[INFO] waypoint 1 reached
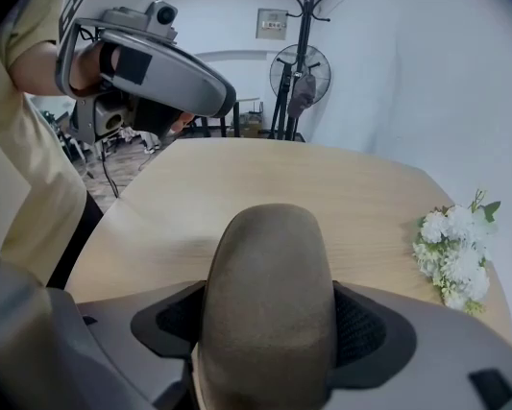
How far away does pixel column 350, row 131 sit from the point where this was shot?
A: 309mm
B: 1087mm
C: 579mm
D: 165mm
B
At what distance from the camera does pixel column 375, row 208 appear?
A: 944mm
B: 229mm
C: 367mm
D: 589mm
B
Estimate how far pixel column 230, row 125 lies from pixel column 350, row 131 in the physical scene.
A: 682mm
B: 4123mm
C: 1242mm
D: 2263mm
D
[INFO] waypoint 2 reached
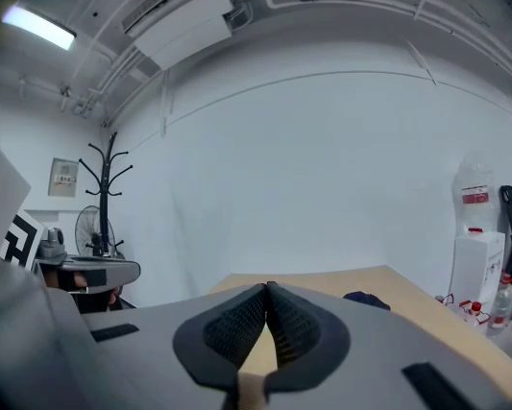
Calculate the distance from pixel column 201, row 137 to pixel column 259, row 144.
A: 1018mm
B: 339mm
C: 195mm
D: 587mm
D
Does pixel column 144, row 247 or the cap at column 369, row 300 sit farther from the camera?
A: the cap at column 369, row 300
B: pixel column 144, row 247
B
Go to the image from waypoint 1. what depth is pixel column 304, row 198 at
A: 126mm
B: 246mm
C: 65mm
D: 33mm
B
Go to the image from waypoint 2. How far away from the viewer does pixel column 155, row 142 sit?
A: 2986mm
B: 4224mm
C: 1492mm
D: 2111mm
C
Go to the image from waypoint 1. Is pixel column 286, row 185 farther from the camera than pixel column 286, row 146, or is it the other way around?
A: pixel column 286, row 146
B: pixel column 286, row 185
A
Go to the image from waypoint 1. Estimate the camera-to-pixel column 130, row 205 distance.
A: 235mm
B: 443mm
A
